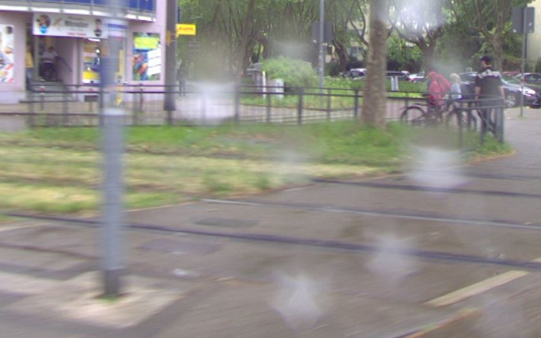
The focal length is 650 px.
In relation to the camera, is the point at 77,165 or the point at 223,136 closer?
the point at 77,165

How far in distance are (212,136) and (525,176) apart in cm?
613

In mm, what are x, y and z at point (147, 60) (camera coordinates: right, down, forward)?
(-5228, -4425, 27249)

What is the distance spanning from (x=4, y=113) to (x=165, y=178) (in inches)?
516

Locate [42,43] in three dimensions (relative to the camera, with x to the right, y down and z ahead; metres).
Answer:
(-9.20, -4.86, 25.75)

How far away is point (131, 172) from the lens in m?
8.94

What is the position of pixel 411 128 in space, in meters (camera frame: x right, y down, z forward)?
(2.82, -0.78, 12.88)

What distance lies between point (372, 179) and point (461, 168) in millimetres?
1791

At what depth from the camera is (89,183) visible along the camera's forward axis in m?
8.53

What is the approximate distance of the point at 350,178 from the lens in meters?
8.96

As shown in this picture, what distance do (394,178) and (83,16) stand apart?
18.8 metres

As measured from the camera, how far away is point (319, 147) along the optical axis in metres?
11.2

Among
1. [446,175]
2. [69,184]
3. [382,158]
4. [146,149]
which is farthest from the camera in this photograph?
[146,149]

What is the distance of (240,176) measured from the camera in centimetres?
830

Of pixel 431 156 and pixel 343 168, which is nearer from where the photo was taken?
pixel 343 168

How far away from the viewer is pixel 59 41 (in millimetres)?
25731

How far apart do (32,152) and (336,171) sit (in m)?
5.32

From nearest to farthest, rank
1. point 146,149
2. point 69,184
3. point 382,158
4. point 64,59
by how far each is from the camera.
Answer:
point 69,184
point 382,158
point 146,149
point 64,59

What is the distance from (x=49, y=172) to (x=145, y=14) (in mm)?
18567

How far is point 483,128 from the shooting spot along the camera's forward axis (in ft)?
41.6

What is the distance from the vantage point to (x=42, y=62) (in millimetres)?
25640

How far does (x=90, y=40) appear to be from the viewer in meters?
25.6
